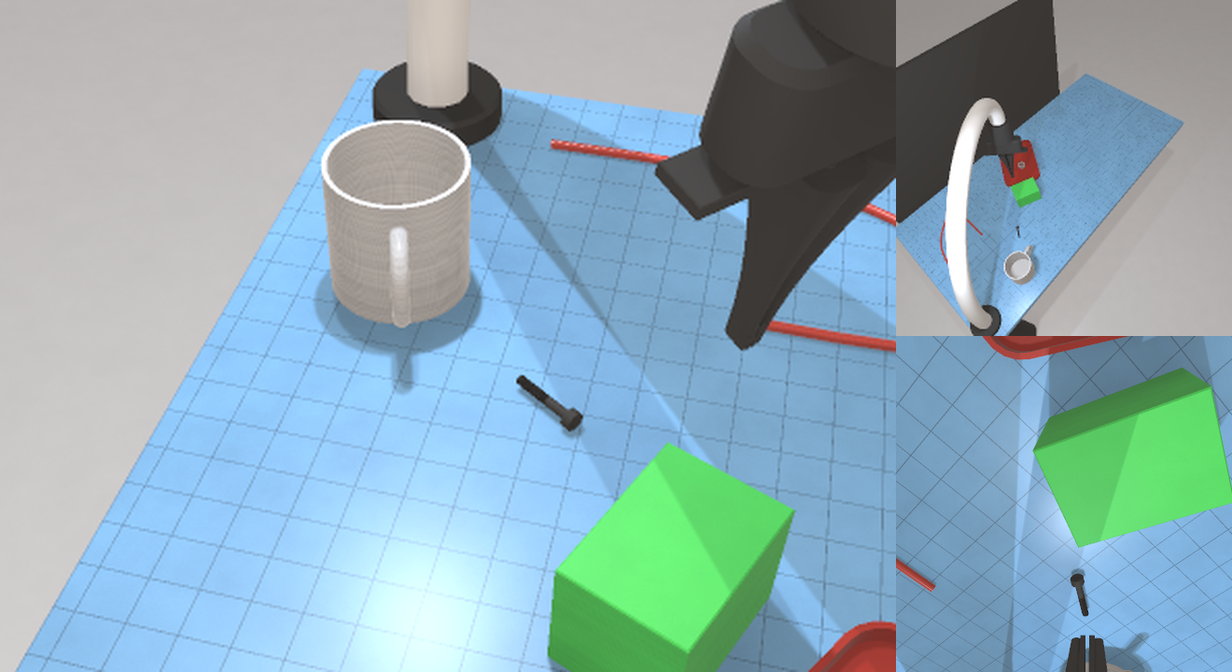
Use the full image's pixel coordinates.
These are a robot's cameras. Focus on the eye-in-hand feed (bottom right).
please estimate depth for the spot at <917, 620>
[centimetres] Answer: 34.3 centimeters.
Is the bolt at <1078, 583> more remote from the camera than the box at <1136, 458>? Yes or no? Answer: Yes.
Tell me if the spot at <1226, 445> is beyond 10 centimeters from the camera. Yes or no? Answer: Yes.
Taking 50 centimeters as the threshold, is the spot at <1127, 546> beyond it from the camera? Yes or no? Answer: No.
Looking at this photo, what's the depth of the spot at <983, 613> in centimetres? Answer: 33.0 centimeters.
